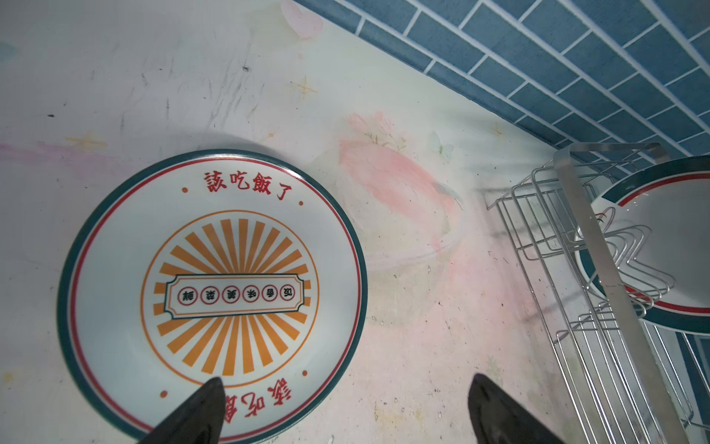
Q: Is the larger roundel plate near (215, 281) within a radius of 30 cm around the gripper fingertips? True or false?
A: true
